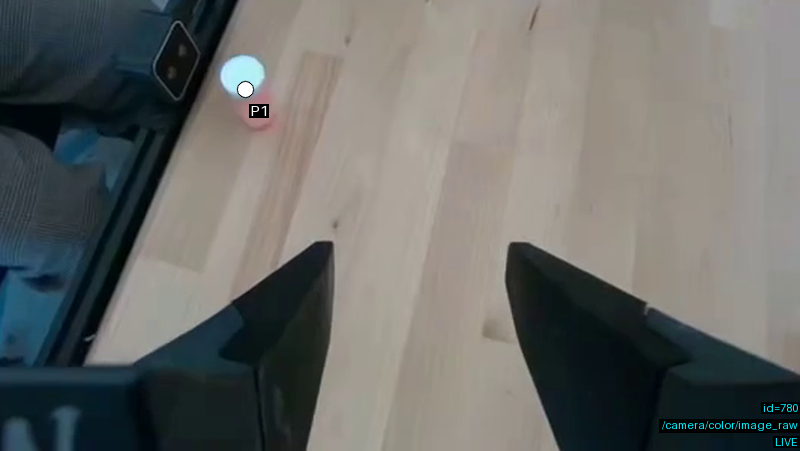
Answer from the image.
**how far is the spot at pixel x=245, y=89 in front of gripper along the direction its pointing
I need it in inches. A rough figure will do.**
8in

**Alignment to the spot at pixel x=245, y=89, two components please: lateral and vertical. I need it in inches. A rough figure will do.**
Left by 4in and up by 0in

